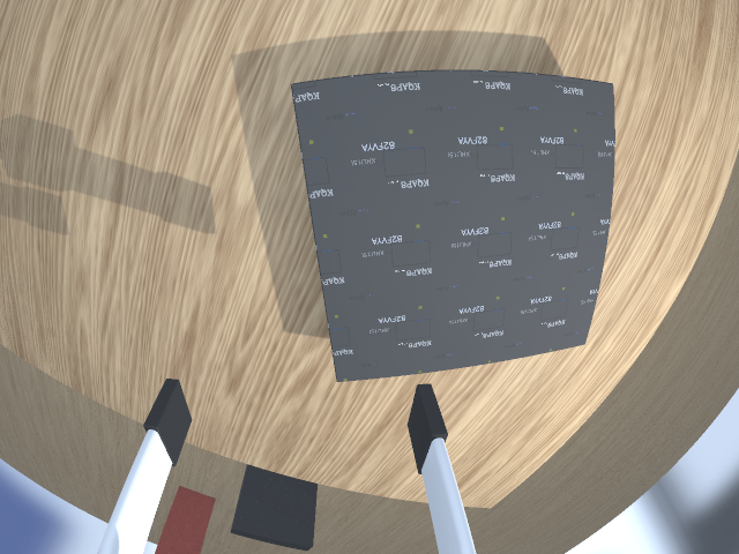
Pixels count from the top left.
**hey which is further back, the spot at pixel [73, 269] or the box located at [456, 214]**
spot at pixel [73, 269]

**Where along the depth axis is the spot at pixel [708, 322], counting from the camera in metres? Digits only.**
1.638

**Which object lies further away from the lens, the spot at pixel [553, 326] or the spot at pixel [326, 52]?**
spot at pixel [553, 326]

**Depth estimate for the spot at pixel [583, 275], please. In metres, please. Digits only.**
0.215

